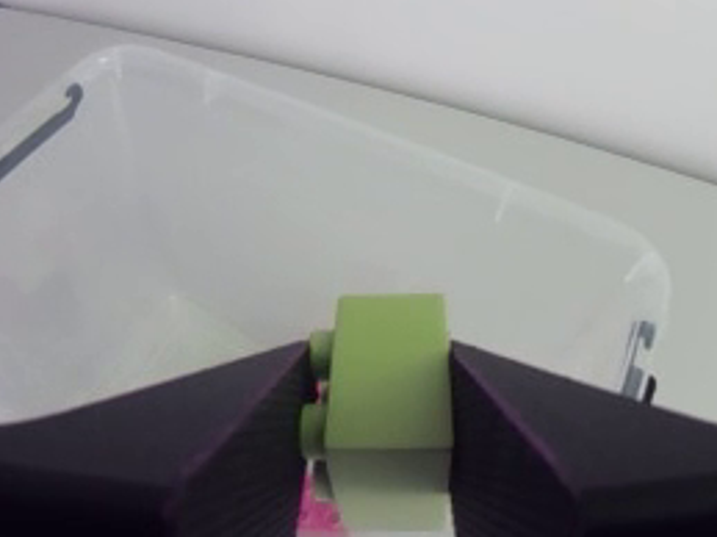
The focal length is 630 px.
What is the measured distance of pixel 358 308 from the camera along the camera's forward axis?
0.344 feet

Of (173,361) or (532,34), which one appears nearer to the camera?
(173,361)

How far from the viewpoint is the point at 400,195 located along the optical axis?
0.851 ft

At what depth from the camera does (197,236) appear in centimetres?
34.8

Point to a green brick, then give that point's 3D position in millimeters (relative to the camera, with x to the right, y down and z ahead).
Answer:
[388,369], at (5, 16, 98)

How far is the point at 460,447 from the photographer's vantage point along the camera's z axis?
3.42 inches

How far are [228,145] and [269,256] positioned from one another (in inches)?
2.60

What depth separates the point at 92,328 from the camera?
1.169 feet

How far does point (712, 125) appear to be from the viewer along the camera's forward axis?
18.17 inches

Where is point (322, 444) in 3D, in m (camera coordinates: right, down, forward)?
(-0.006, 0.027, 0.095)

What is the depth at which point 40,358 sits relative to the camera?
1.056ft

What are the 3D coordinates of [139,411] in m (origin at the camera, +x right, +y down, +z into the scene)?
(-0.023, 0.015, 0.062)

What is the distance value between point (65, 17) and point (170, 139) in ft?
1.559

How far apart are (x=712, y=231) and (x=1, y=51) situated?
73.9 cm

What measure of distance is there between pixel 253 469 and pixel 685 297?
0.430 meters

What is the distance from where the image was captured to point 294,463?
0.090 meters

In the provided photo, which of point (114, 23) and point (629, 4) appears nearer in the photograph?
point (629, 4)

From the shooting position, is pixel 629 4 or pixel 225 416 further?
pixel 629 4
